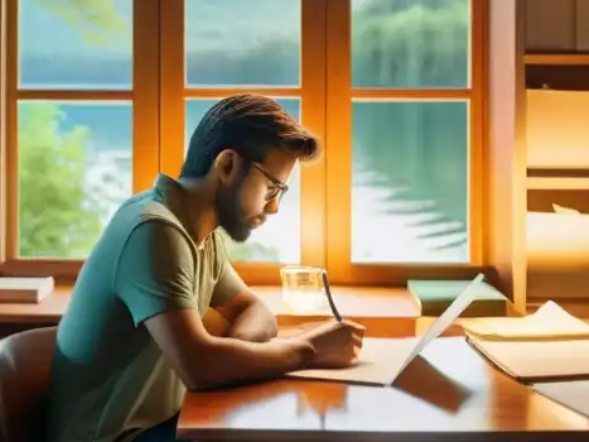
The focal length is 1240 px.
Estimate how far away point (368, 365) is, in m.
2.766
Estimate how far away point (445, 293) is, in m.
3.555
